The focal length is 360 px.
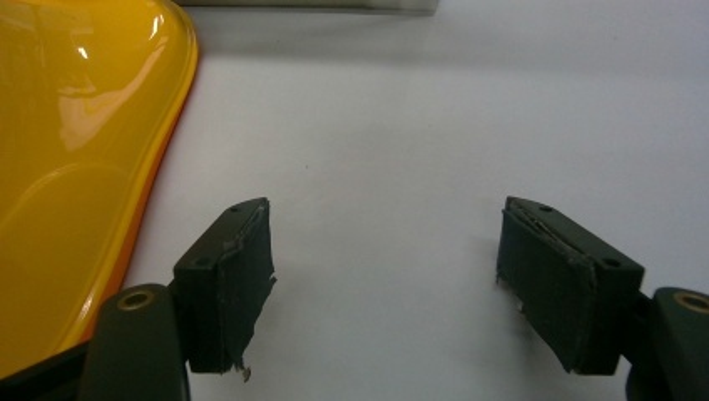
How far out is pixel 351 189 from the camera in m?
0.133

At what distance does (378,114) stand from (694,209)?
10.9cm

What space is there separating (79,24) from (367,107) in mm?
153

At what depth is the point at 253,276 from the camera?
8.4 centimetres

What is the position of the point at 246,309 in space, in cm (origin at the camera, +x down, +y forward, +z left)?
(2.4, 8.0, 2.4)

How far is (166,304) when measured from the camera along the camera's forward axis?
2.49 inches

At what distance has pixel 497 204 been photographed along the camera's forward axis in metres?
0.122

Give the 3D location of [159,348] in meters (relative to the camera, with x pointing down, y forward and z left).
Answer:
(0.022, 0.054, 0.029)

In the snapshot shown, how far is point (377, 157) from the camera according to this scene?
0.139 metres

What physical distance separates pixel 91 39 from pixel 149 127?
0.066 meters

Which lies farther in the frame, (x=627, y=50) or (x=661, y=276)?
(x=627, y=50)

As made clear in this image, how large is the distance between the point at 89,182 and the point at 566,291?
17.7 cm

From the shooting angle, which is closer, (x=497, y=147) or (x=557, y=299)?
(x=557, y=299)

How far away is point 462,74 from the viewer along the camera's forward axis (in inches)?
6.12

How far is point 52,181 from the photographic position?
15.8 cm

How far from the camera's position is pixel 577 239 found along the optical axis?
0.225 ft

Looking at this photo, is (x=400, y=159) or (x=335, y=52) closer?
(x=400, y=159)

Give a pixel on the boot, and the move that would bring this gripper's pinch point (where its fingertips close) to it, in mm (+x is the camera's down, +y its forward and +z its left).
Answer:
[76, 151], offset (-29, 51, 135)
